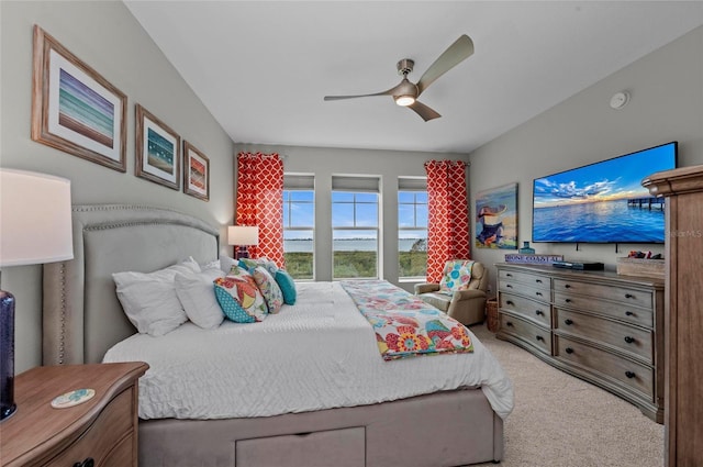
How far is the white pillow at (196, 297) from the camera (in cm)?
173.5
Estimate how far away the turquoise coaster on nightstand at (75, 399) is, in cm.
96.1
